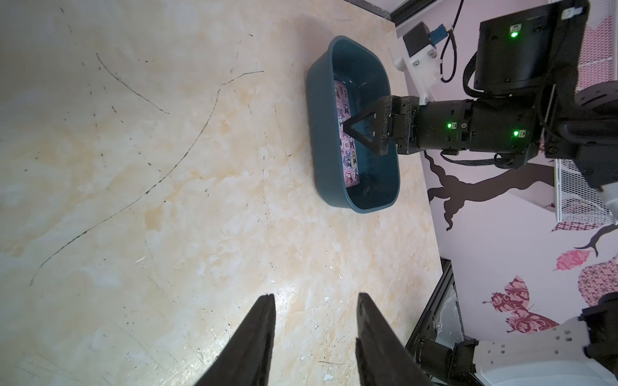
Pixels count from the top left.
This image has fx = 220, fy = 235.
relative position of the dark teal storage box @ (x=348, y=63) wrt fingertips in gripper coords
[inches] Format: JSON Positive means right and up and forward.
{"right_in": 2.5, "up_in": 3.8, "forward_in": 14.0}

